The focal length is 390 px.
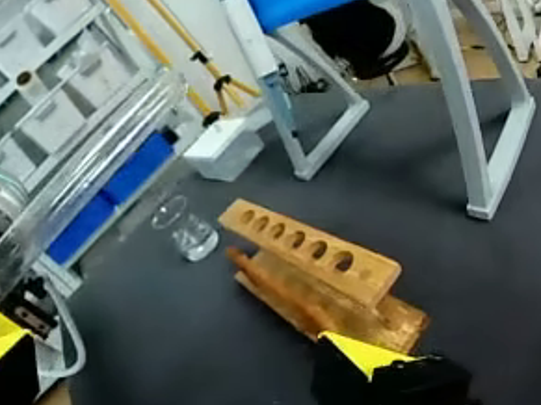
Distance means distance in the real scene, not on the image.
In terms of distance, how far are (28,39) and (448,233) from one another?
197.3 cm

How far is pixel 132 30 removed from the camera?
1.677m

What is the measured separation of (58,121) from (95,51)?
38.8cm

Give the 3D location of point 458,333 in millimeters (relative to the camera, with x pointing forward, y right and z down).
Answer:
(267, 150, 97)

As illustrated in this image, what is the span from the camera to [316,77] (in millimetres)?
2956

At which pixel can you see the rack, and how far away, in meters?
(318,264), 0.293 meters

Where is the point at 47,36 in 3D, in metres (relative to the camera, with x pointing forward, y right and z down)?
(1.592, -1.066, -0.846)

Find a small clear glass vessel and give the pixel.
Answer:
(186,233)

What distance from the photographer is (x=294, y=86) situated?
284.8cm

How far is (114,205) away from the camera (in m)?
1.837

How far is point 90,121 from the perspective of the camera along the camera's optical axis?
173.7 centimetres

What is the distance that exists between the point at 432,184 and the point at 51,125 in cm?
171.2

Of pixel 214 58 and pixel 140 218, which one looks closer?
pixel 140 218

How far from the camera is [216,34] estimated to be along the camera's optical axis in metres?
2.528

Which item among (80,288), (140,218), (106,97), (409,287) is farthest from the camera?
(140,218)

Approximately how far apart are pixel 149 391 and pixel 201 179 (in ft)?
1.586

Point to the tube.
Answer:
[97, 164]

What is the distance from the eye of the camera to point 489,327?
0.826 feet

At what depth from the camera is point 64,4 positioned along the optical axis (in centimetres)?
157.0

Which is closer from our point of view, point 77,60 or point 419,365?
point 419,365
